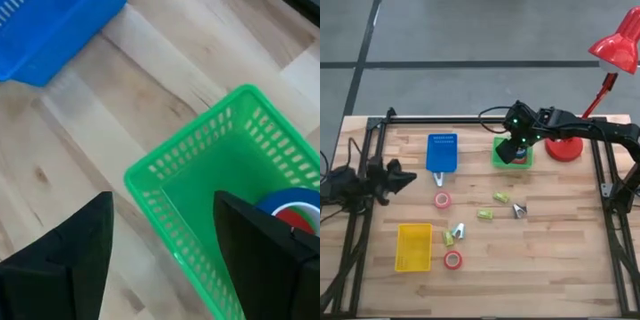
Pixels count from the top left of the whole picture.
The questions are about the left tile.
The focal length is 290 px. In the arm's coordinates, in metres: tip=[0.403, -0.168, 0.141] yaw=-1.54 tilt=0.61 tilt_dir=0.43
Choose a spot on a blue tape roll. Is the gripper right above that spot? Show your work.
Blue tape roll: at (302, 213)
Spot straight below the gripper: (200, 212)
Offset right in the picture: about 0.071 m
Offset up in the picture: about -0.002 m
Picture right, in the arm's axes = (cos(yaw), sin(yaw)) = (cos(-1.54), sin(-1.54)) = (0.031, -1.000)
Picture up, in the arm's axes = (-sin(yaw), cos(yaw)) = (1.000, 0.031)
Move = offset right * picture right + offset up * picture up = 0.071 * (0.031, -1.000) + (-0.002) * (1.000, 0.031) = (0.000, -0.071) m
Goal = tip + move = (0.403, -0.168) + (0.000, -0.071) = (0.403, -0.239) m
Length of the move = sqrt(0.000^2 + (-0.071)^2) = 0.071 m
Lined up (within 0.02 m)? 0.071 >= 0.02, so no
